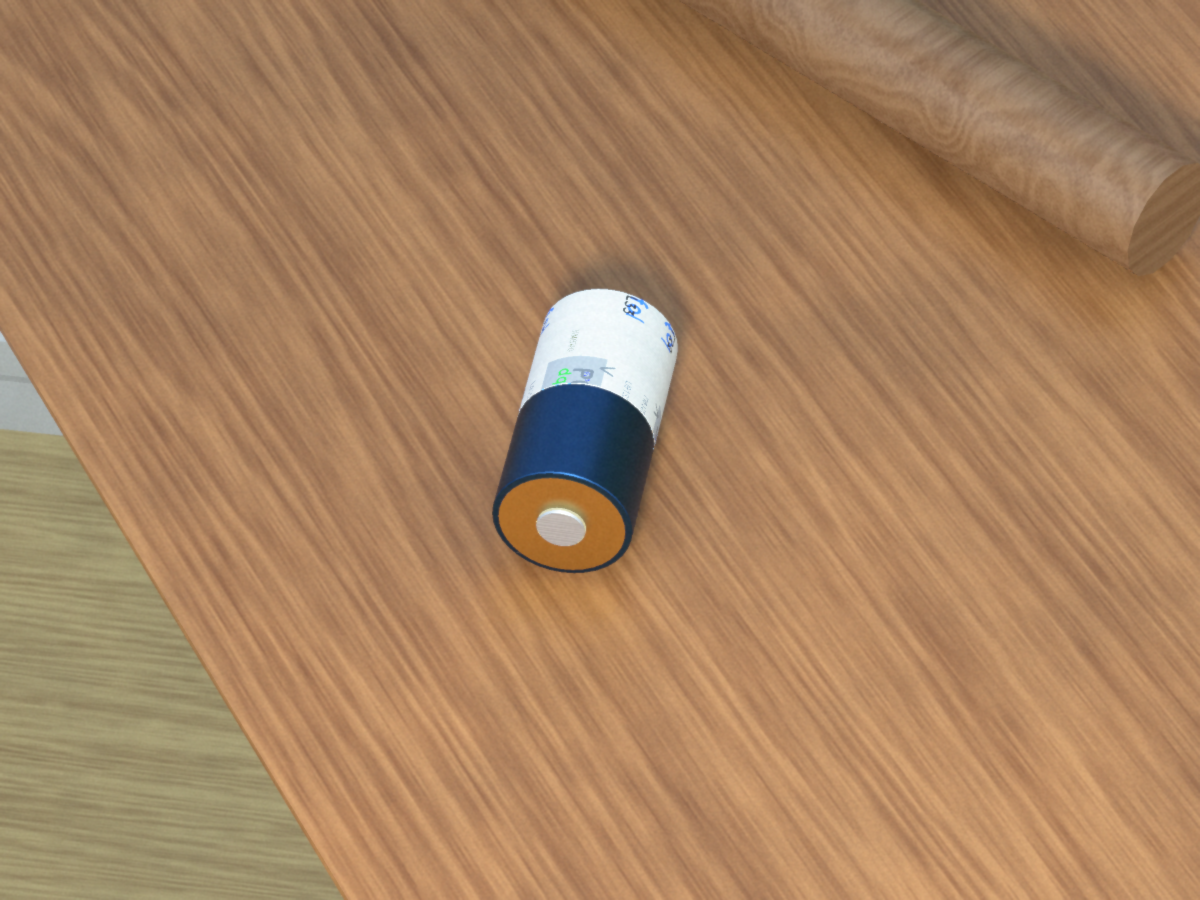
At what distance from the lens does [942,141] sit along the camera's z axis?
93.2cm

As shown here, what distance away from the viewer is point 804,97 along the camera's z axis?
0.962 m

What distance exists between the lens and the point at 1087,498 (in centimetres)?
88.0

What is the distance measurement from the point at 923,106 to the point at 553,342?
0.340 ft

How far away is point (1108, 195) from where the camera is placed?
0.909 m

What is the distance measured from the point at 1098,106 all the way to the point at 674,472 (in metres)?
0.117

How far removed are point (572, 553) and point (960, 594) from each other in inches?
2.81

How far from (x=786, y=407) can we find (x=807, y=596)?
0.050m

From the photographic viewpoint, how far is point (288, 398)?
898 millimetres

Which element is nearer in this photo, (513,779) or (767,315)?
(513,779)

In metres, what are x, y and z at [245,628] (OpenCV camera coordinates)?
(-0.064, 0.032, 0.855)

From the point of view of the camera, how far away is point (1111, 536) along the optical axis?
873 mm

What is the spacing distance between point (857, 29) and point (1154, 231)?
7.5 centimetres

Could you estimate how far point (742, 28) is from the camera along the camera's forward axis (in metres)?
0.960

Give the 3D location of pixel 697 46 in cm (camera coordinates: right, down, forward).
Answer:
(2.0, -8.3, 97.3)

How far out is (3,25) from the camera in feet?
3.206

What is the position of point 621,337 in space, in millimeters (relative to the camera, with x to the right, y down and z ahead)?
(4, -21, 874)

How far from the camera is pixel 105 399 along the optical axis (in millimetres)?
898

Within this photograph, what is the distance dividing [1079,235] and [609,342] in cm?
10.5

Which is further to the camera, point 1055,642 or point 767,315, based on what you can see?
point 767,315
